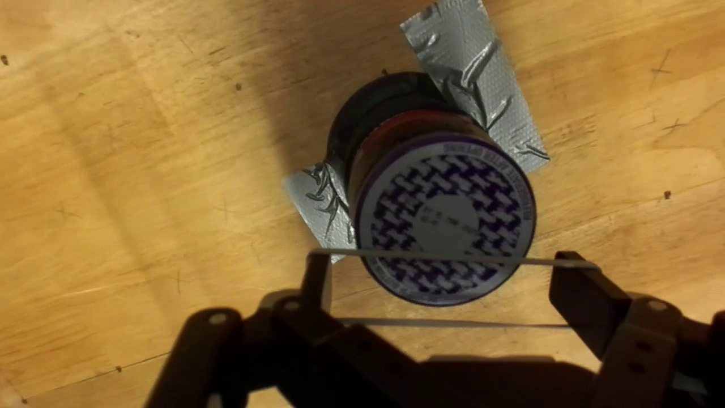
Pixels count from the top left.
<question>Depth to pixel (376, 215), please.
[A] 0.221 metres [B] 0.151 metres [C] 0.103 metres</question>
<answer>[B] 0.151 metres</answer>
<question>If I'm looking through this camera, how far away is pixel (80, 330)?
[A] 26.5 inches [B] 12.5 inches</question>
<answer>[B] 12.5 inches</answer>
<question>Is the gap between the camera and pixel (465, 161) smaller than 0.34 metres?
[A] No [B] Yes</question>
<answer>[B] Yes</answer>
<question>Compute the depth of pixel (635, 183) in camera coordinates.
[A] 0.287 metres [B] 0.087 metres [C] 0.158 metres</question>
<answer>[A] 0.287 metres</answer>
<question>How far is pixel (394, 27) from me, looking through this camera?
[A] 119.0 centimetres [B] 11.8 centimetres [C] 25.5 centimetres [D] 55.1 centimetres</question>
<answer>[C] 25.5 centimetres</answer>
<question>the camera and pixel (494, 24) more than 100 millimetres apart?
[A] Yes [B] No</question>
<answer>[A] Yes</answer>
